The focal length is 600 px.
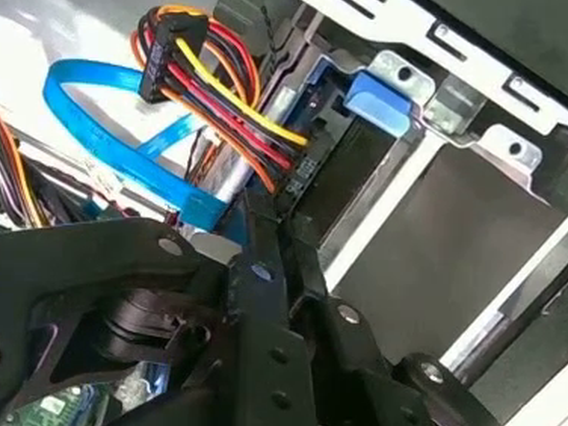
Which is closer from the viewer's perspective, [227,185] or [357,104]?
[357,104]

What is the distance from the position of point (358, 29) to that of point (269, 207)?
0.047m

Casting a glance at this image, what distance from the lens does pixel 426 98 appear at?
0.516 ft

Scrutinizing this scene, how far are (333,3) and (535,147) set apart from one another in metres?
0.066

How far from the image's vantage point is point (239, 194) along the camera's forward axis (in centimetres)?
17.4

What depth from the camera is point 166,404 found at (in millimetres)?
82

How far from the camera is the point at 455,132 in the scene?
16.4 centimetres

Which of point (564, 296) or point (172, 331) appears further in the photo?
point (564, 296)

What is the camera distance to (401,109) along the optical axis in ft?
0.507

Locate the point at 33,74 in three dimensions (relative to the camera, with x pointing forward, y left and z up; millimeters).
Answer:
(302, 128, 71)

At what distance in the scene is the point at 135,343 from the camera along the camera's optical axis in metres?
0.112

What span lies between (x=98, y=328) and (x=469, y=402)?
7.4 cm

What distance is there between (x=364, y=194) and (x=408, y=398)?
0.259 ft

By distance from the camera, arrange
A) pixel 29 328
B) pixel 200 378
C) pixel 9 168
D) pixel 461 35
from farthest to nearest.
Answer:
1. pixel 9 168
2. pixel 461 35
3. pixel 200 378
4. pixel 29 328

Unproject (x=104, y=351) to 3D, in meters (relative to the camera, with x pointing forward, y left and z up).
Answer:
(0.109, 0.034, -0.026)

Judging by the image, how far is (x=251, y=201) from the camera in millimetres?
153

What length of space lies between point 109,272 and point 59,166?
242mm

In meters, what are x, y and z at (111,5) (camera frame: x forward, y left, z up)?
(0.294, 0.084, 0.101)

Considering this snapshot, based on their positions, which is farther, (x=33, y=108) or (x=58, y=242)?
(x=33, y=108)

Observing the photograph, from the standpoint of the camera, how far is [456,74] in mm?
147

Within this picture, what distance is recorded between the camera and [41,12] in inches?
11.49

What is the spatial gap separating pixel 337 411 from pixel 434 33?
0.284 ft

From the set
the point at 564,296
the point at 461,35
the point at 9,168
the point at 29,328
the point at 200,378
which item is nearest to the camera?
the point at 29,328
